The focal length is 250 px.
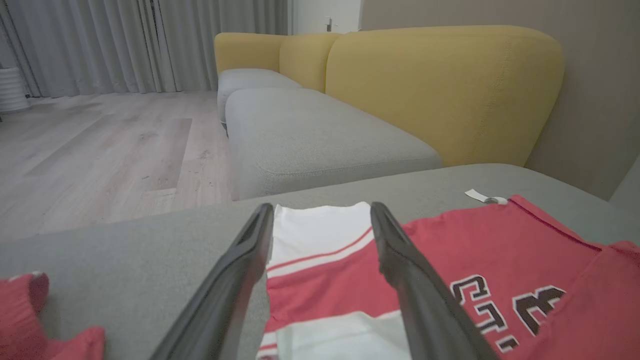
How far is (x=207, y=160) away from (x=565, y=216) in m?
1.422

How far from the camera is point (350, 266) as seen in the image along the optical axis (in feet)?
0.817

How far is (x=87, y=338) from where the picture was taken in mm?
164

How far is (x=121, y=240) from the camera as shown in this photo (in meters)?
0.285

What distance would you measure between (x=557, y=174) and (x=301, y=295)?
0.949 metres

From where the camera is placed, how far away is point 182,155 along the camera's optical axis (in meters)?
1.385

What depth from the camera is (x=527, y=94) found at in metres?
0.640

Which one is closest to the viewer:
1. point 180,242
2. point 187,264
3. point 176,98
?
point 187,264

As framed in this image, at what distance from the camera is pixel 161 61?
2.800m

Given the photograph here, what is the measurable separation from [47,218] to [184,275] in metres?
1.072

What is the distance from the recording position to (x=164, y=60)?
280.2 centimetres

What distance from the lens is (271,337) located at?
0.187 m

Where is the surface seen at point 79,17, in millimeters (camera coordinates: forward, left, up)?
(2343, 2498, 1809)

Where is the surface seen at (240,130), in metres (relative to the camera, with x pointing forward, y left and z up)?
(0.827, 0.272, 0.207)

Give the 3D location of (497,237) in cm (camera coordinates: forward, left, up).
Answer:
(30.2, -22.2, -5.8)

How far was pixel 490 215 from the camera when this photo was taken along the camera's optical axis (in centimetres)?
34.2

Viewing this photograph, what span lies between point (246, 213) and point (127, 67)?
11.420 ft

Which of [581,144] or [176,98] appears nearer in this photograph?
[581,144]

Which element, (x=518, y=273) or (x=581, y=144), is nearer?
(x=518, y=273)

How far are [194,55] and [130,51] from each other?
0.668m

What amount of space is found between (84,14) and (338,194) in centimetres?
366.6

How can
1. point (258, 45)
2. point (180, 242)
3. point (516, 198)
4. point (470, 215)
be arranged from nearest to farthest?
point (180, 242) → point (470, 215) → point (516, 198) → point (258, 45)
